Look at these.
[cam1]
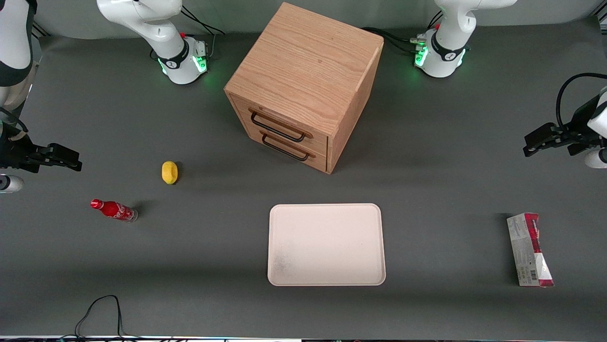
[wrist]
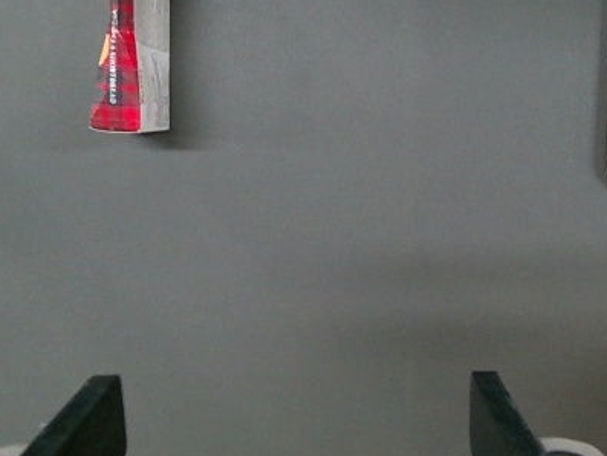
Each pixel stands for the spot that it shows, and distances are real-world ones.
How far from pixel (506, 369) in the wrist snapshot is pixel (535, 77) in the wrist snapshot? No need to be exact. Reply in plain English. distance from pixel (535, 77) in the wrist snapshot to pixel (506, 369) in the wrist snapshot is roughly 12 inches
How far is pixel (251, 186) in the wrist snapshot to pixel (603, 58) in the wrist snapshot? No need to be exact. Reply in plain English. The Euclidean distance from pixel (251, 186) in the wrist snapshot to pixel (603, 58) in the wrist snapshot measures 14 inches.
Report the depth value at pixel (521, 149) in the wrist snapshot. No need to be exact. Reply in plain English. The camera's distance to pixel (521, 149) in the wrist snapshot comes out to 22 inches.
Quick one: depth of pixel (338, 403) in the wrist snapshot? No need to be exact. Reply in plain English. From where the picture was taken, pixel (338, 403) in the wrist snapshot is about 24 inches away.
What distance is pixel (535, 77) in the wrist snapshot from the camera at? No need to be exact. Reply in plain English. The camera's distance to pixel (535, 77) in the wrist snapshot comes out to 22 inches.
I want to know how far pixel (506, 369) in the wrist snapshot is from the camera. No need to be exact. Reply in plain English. The z-distance from the camera to pixel (506, 369) in the wrist snapshot is 24 inches.
